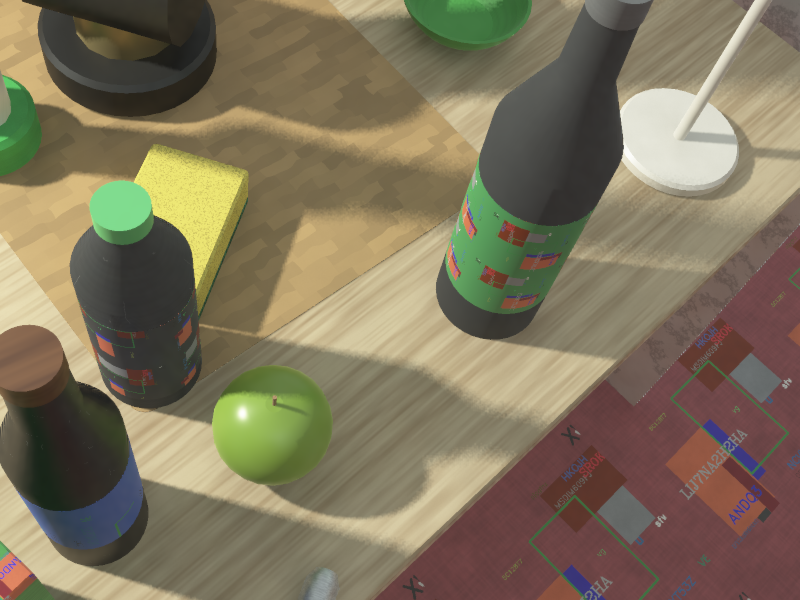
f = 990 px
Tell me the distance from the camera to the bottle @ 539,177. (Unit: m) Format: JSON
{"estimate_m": 0.534}
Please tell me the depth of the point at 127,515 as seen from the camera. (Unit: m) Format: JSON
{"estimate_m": 0.546}
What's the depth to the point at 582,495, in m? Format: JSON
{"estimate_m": 1.416}
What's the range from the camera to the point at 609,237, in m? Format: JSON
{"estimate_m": 0.755}
